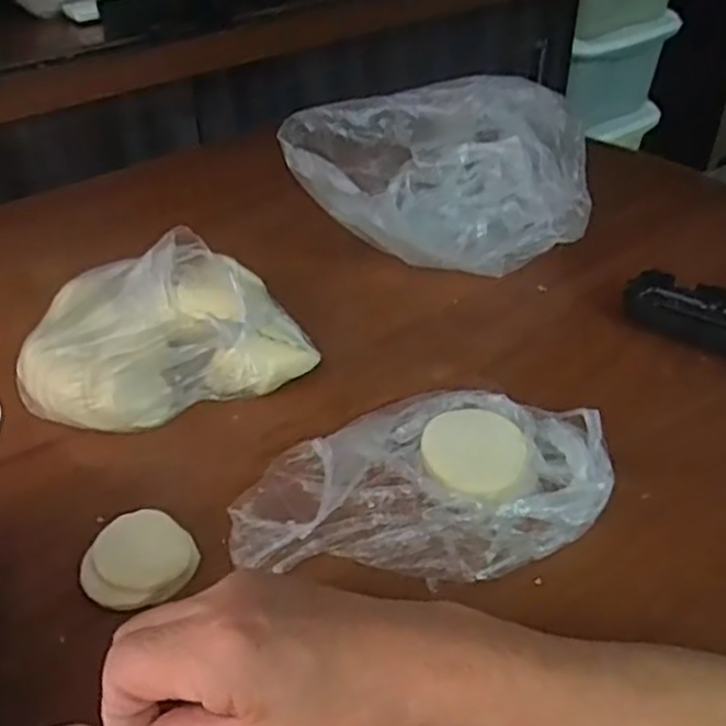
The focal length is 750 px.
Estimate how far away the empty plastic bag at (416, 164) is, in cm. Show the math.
Opposite edges: (285, 162), (585, 162)
True size ≈ 23.8 cm
Size in pixels = 585 - 285 = 300 px
Distance = focal length × true size / size in pixels = 750 × 23.8 / 300 = 59.5 cm
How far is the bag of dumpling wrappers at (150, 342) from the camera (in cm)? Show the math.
Opposite edges: (24, 407), (267, 288)
True size ≈ 17.9 cm
Size in pixels = √((267 - 24)² + (407 - 288)²) = 271 px
Distance = focal length × true size / size in pixels = 750 × 17.9 / 271 = 49.5 cm
